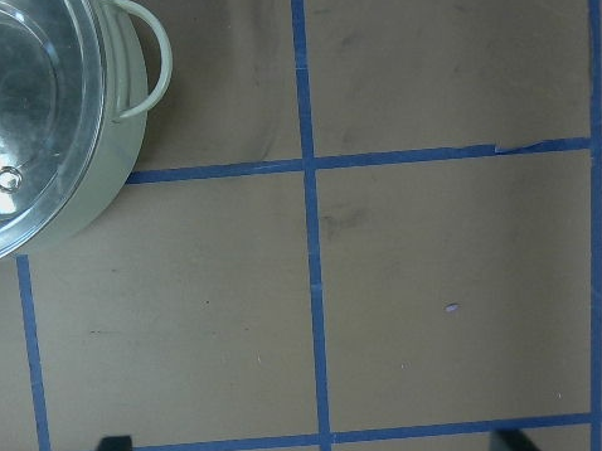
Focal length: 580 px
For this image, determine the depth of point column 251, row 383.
~49.4 cm
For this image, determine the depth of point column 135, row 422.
~49.3 cm
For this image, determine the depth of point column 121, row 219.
~47.1 cm
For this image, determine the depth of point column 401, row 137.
~47.7 cm
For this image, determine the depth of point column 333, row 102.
~47.1 cm
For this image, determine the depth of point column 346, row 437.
~50.5 cm
